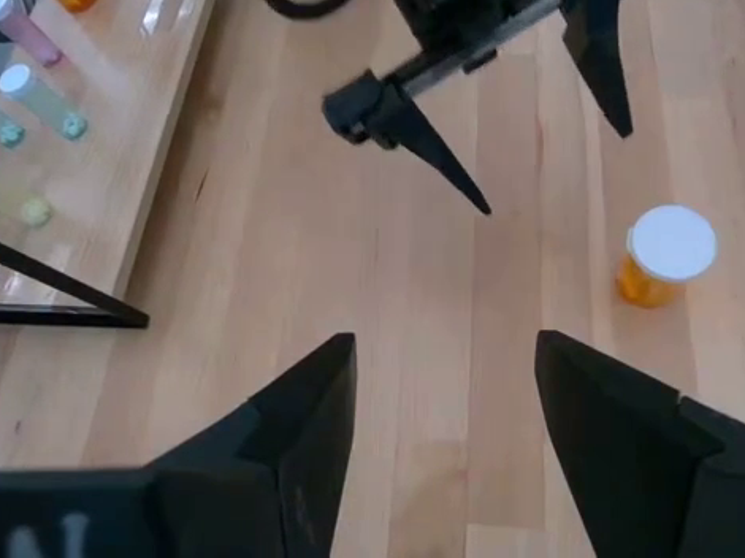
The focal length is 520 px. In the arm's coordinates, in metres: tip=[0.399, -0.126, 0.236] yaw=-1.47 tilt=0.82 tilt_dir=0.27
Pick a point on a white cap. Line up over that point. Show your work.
White cap: pixel (672, 240)
Going straight down, the gripper lands at: (492, 463)
Error right in the image ≈ 0.111 m
Error up in the image ≈ 0.111 m
Image right, in the arm's axes = (cos(yaw), sin(yaw)) = (cos(-1.47), sin(-1.47)) = (0.101, -0.995)
Image up, in the arm's axes = (-sin(yaw), cos(yaw)) = (0.995, 0.101)
Move = error right · image right + error up · image up = 0.111 · (0.101, -0.995) + 0.111 · (0.995, 0.101) = (0.122, -0.099) m
New position = tip + move = (0.399, -0.126) + (0.122, -0.099) = (0.521, -0.225) m
Distance to move = √(0.122² + (-0.099)²) = 0.157 m
Lined up already (within 0.02 m)? 0.157 ≥ 0.02, so no
